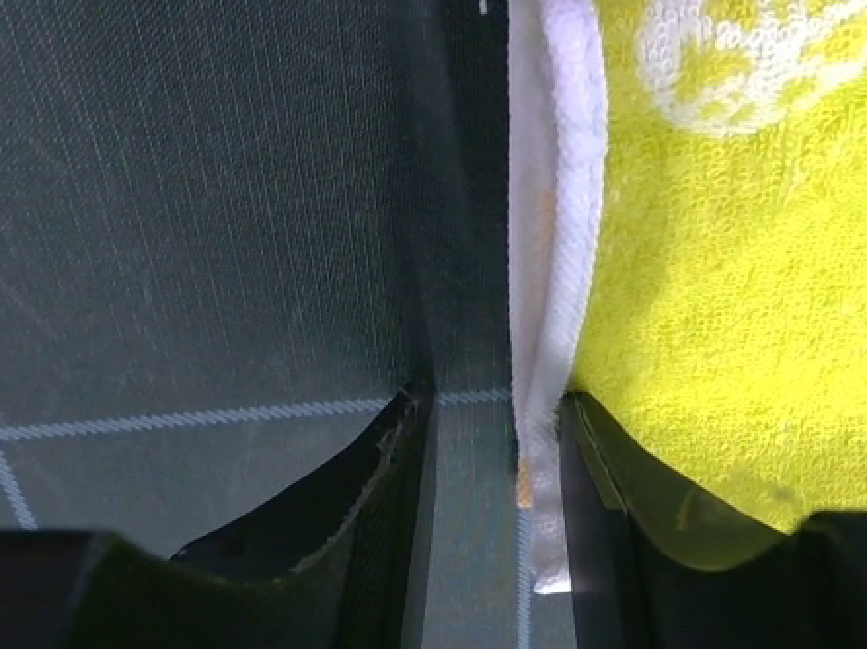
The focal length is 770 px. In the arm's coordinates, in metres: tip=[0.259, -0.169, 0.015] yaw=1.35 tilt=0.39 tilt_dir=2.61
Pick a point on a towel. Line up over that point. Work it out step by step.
Towel: pixel (821, 141)
Going straight down, the gripper lands at: (493, 392)
Error right in the picture ~ 0.048 m
Error up in the picture ~ 0.056 m
Picture right, in the arm's axes = (cos(yaw), sin(yaw)) = (cos(1.35), sin(1.35)) = (0.219, 0.976)
Picture up, in the arm's axes = (-sin(yaw), cos(yaw)) = (-0.976, 0.219)
Move = error right * picture right + error up * picture up = 0.048 * (0.219, 0.976) + 0.056 * (-0.976, 0.219) = (-0.044, 0.059) m
New position = tip + move = (0.259, -0.169) + (-0.044, 0.059) = (0.215, -0.110) m
Length of the move = sqrt((-0.044)**2 + 0.059**2) = 0.074 m
Lined up to begin with (within 0.02 m)? 0.074 >= 0.02, so no
